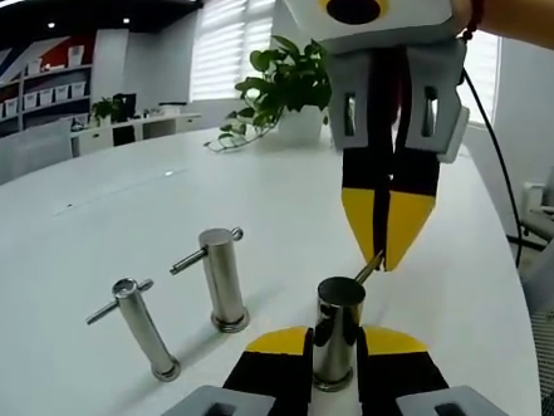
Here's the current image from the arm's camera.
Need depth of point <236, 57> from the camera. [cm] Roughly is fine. 315 cm
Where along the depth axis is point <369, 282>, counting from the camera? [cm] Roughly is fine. 20 cm
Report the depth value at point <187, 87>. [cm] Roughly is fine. 394 cm
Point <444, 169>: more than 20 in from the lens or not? Yes
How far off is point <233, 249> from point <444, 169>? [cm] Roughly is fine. 69 cm
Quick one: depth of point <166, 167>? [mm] 549 mm
